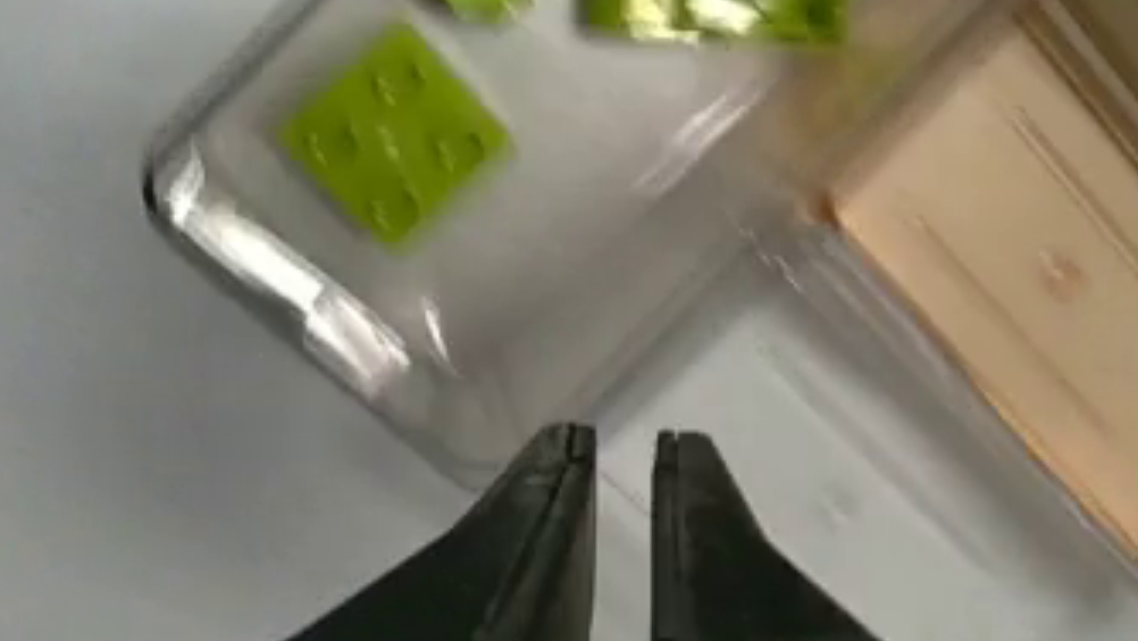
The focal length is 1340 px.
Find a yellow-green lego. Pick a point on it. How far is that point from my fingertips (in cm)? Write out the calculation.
Where the fingertips would meet: pixel (624, 460), depth ≈ 14.9 cm
Yellow-green lego: pixel (393, 134), depth ≈ 24.4 cm
Forward = object depth - fingertip depth = 24.4 - 14.9 = 9.5 cm
Right of the fingertips ≈ -4.6 cm
Down from the fingertips ≈ -4.9 cm
Straight-line distance = √(forward² + right² + down²) = √(9.5² + (-4.6)² + (-4.9)²) = 11.6 cm
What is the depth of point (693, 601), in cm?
9.4
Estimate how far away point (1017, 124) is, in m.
0.295
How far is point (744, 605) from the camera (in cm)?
9.3
